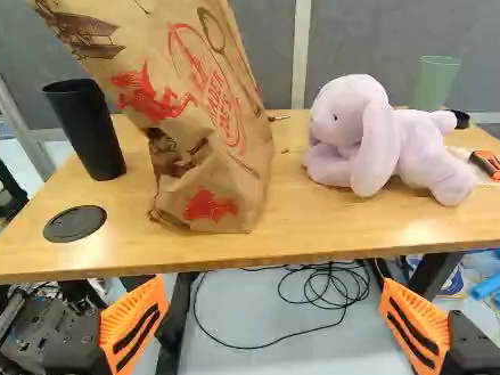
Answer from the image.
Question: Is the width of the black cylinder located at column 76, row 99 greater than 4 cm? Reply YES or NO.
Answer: YES

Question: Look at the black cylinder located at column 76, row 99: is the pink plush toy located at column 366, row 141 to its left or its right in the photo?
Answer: right

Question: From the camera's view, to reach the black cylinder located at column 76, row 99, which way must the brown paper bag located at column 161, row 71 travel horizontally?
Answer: left

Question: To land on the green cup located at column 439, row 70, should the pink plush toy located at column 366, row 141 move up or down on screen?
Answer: up

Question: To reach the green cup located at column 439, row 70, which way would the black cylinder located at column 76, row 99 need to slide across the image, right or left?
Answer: right

